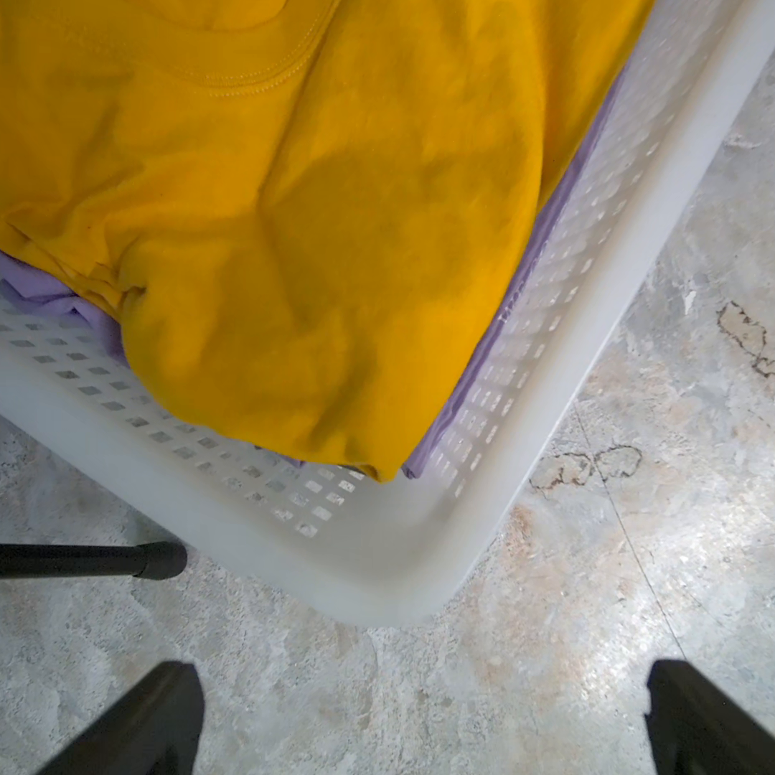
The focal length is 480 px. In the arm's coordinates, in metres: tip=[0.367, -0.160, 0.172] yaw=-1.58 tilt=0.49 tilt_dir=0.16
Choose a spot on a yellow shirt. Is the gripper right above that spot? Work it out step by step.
Yellow shirt: pixel (299, 233)
Spot straight below the gripper: (440, 580)
Error right in the picture ≈ -0.054 m
Error up in the picture ≈ 0.114 m
Picture right, in the arm's axes = (cos(yaw), sin(yaw)) = (cos(-1.58), sin(-1.58)) = (-0.009, -1.000)
Picture up, in the arm's axes = (-sin(yaw), cos(yaw)) = (1.000, -0.009)
Move = error right * picture right + error up * picture up = -0.054 * (-0.009, -1.000) + 0.114 * (1.000, -0.009) = (0.114, 0.053) m
Goal = tip + move = (0.367, -0.160) + (0.114, 0.053) = (0.481, -0.107) m
Distance to move = sqrt(0.114^2 + 0.053^2) = 0.126 m
Lined up (within 0.02 m)? 0.126 >= 0.02, so no
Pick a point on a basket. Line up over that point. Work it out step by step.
Basket: pixel (412, 569)
Spot straight below the gripper: (440, 580)
Error right in the picture ≈ -0.009 m
Error up in the picture ≈ 0.003 m
Picture right, in the arm's axes = (cos(yaw), sin(yaw)) = (cos(-1.58), sin(-1.58)) = (-0.009, -1.000)
Picture up, in the arm's axes = (-sin(yaw), cos(yaw)) = (1.000, -0.009)
Move = error right * picture right + error up * picture up = -0.009 * (-0.009, -1.000) + 0.003 * (1.000, -0.009) = (0.003, 0.009) m
Goal = tip + move = (0.367, -0.160) + (0.003, 0.009) = (0.370, -0.151) m
Distance to move = sqrt(0.003^2 + 0.009^2) = 0.009 m
Lined up to begin with (within 0.02 m)? 0.009 < 0.02, so yes
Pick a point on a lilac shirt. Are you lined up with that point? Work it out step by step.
Lilac shirt: pixel (54, 301)
Spot straight below the gripper: (440, 580)
Error right in the picture ≈ -0.154 m
Error up in the picture ≈ 0.092 m
Picture right, in the arm's axes = (cos(yaw), sin(yaw)) = (cos(-1.58), sin(-1.58)) = (-0.009, -1.000)
Picture up, in the arm's axes = (-sin(yaw), cos(yaw)) = (1.000, -0.009)
Move = error right * picture right + error up * picture up = -0.154 * (-0.009, -1.000) + 0.092 * (1.000, -0.009) = (0.093, 0.153) m
Goal = tip + move = (0.367, -0.160) + (0.093, 0.153) = (0.460, -0.007) m
Distance to move = sqrt(0.093^2 + 0.153^2) = 0.179 m
Lined up (within 0.02 m)? 0.179 >= 0.02, so no
